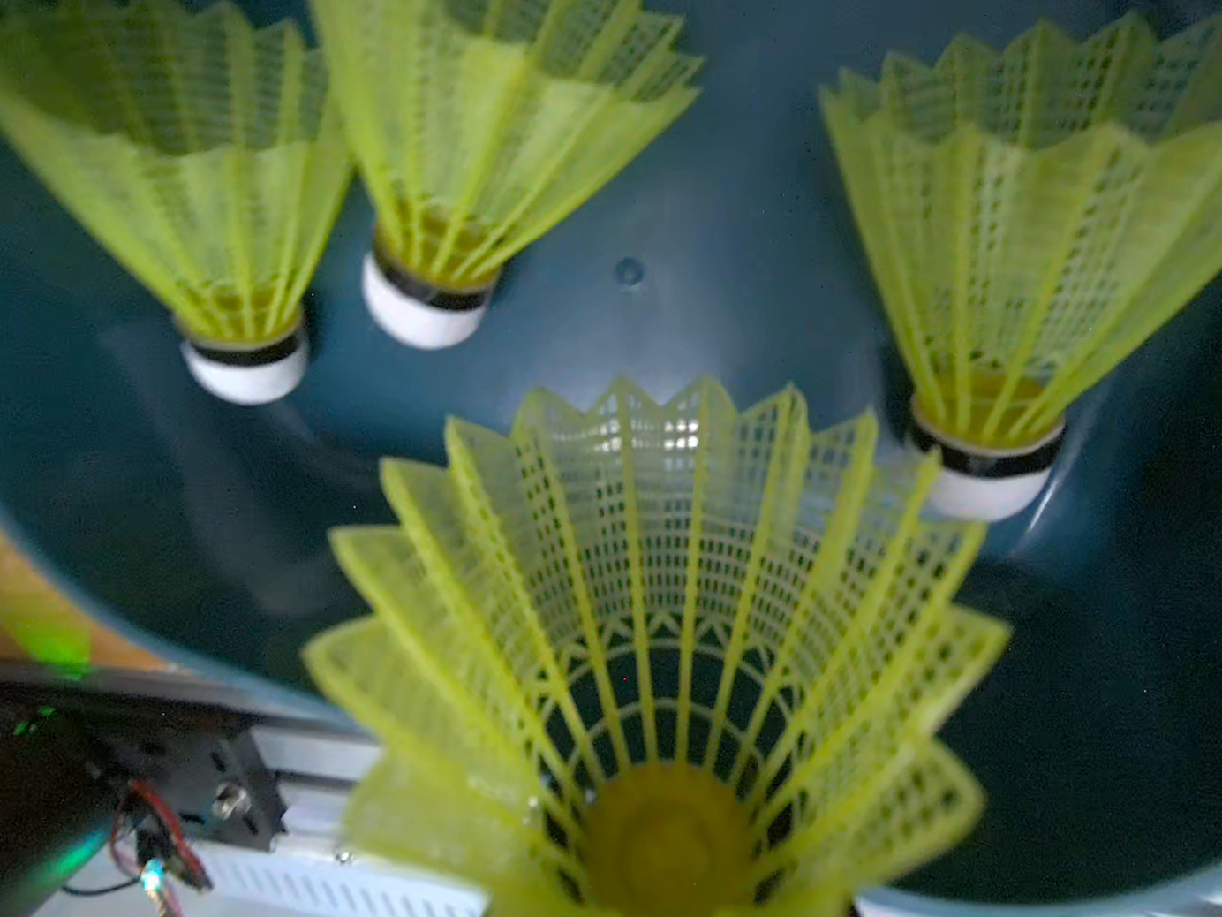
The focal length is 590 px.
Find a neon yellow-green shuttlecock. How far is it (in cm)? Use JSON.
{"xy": [503, 61], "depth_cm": 8.0}
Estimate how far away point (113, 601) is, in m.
0.13
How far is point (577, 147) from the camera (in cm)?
9.4
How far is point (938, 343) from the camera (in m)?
0.10
